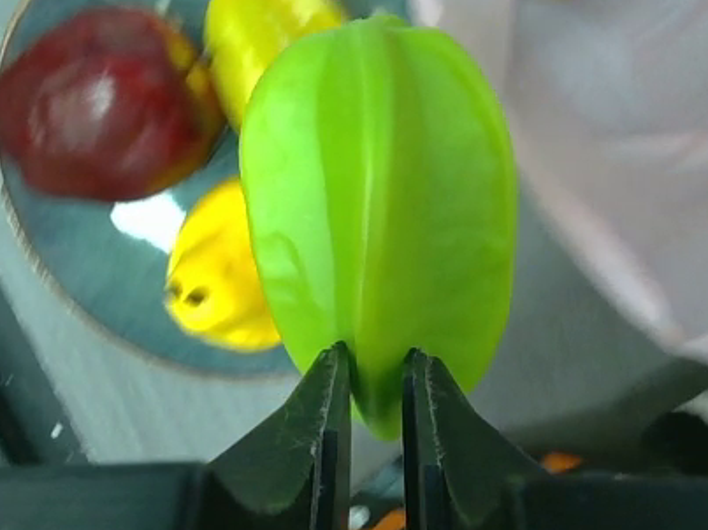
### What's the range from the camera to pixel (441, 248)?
Approximately 13.3 cm

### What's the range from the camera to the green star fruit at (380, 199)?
Approximately 12.0 cm

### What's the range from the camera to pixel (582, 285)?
Approximately 34.0 cm

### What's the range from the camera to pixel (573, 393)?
Approximately 35.4 cm

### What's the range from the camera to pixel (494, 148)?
Approximately 13.5 cm

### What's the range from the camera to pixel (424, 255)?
Approximately 13.1 cm

